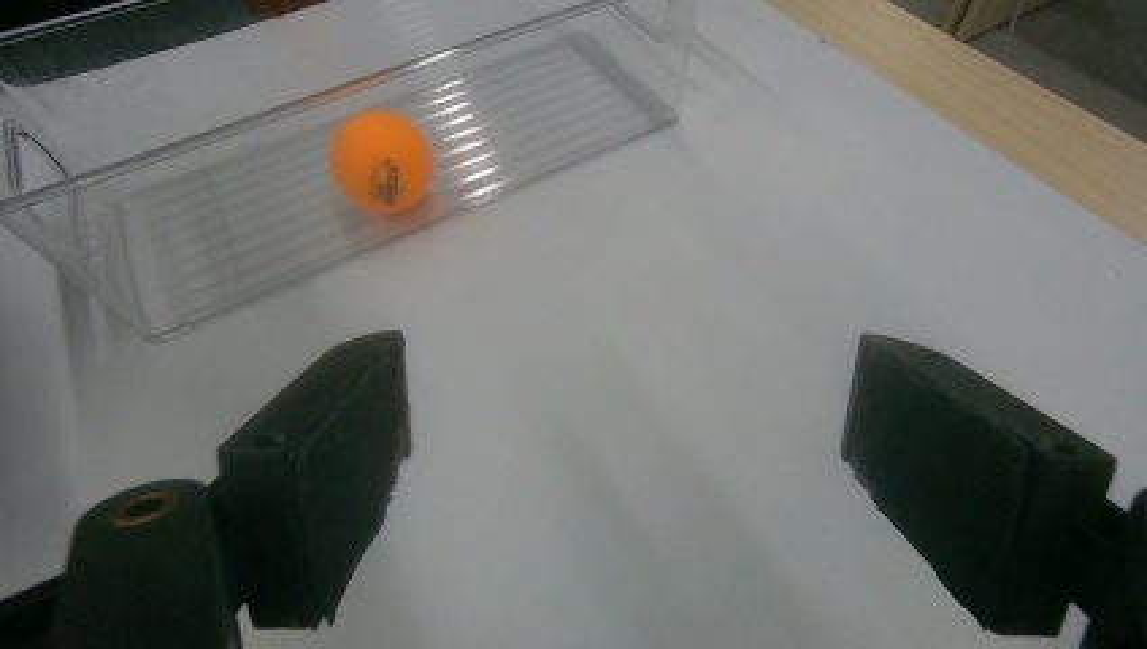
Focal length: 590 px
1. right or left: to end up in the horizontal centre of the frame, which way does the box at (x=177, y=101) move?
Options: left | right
right
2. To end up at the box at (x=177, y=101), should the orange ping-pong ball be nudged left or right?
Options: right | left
left
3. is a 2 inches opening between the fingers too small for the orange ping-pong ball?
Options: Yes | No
No
